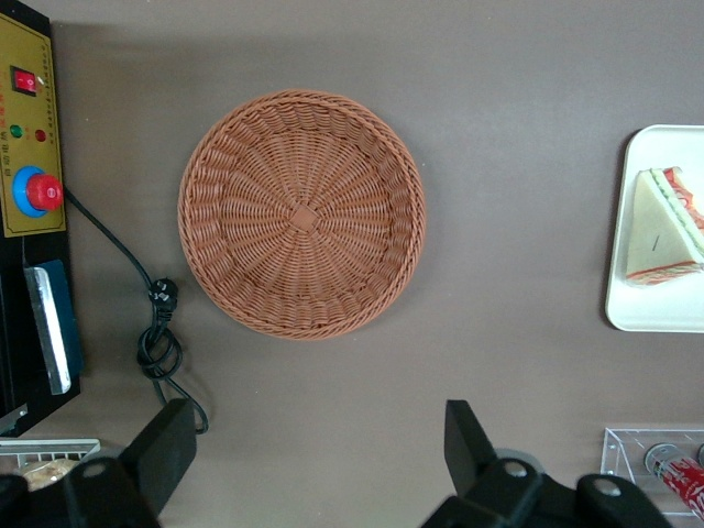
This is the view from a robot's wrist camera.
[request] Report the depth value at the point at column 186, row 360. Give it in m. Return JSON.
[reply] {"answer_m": 0.593}
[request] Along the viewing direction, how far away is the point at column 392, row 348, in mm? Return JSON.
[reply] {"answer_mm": 586}
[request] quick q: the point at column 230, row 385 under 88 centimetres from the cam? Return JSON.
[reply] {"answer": true}
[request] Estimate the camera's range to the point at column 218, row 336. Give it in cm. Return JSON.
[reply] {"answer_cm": 58.6}
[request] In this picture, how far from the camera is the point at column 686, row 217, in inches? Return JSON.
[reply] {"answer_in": 19.1}
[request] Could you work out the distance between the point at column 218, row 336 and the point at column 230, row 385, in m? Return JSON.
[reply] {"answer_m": 0.074}
